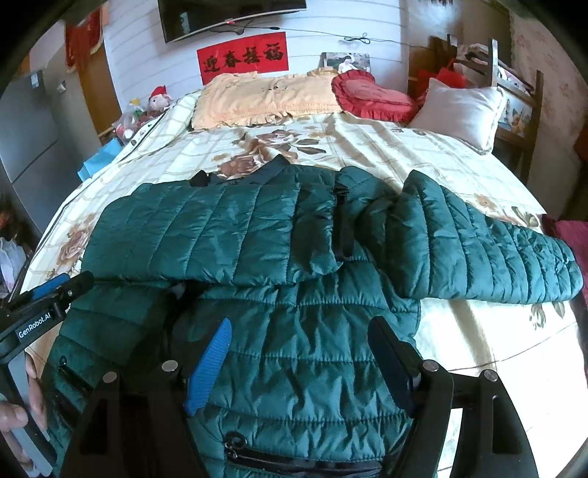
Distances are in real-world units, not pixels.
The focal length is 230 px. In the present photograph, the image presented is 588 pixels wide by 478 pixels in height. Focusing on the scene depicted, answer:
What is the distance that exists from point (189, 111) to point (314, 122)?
0.596 meters

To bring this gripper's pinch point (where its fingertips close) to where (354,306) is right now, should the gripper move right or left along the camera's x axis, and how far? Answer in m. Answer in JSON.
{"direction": "right", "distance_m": 0.047}

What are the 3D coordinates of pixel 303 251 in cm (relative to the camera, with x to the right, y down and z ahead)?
(0.7, -0.8, 20.2)

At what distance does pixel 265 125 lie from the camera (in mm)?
757

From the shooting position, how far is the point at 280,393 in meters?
0.137

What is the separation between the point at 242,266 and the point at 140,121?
119.6cm

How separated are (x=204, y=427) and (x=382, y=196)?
0.977ft

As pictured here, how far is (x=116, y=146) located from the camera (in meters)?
0.726

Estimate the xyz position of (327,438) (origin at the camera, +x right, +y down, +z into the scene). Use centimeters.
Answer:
(2.1, 11.7, 11.5)

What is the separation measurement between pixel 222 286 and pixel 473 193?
17.77 inches

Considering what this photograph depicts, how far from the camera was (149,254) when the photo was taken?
207 mm

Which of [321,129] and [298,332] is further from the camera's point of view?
[321,129]

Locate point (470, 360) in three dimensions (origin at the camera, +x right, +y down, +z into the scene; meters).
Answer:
(0.166, 0.095, 0.153)

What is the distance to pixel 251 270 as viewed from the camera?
0.200 meters

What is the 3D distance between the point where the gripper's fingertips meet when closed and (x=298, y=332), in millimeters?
45

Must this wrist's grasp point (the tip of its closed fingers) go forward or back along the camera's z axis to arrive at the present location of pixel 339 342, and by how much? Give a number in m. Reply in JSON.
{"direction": "forward", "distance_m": 0.031}

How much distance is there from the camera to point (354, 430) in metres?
0.117

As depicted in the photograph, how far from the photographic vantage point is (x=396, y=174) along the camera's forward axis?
13.91 inches

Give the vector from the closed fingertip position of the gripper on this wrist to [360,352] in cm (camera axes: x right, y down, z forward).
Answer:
(4.7, 3.1, 2.4)

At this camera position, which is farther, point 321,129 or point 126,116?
point 126,116

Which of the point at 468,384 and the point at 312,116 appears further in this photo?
the point at 312,116

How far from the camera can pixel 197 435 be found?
0.116 meters

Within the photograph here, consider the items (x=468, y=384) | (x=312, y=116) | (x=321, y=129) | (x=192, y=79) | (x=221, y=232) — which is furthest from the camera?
(x=192, y=79)

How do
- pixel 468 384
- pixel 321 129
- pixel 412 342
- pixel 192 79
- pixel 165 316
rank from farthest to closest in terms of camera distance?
pixel 192 79 → pixel 321 129 → pixel 165 316 → pixel 412 342 → pixel 468 384

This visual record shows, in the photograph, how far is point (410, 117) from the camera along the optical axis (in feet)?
2.292

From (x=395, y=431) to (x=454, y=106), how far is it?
0.933 meters

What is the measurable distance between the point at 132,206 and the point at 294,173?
0.251 m
